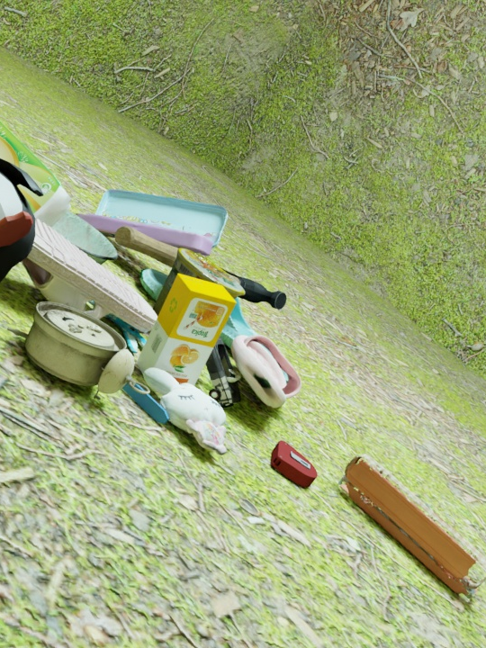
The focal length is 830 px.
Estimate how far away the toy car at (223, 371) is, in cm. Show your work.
Edge pixels: (219, 343), (226, 407)
Actual size ≈ 7.7 cm
Apparent size = √((226 - 219)² + (407 - 343)²) = 64 px
Distance from the camera = focal length · actual size / apparent size = 830 · 7.7 / 64 = 99.9 cm
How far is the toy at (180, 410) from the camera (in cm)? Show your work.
Edge pixels: (143, 372), (225, 436)
Actual size ≈ 10.6 cm
Apparent size = √((225 - 143)² + (436 - 372)²) = 104 px
Distance from the camera = focal length · actual size / apparent size = 830 · 10.6 / 104 = 84.6 cm
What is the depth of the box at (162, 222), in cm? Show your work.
Edge pixels: (83, 214), (218, 242)
Actual size ≈ 21.4 cm
Apparent size = √((218 - 83)² + (242 - 214)²) = 138 px
Distance from the camera = focal length · actual size / apparent size = 830 · 21.4 / 138 = 128.7 cm
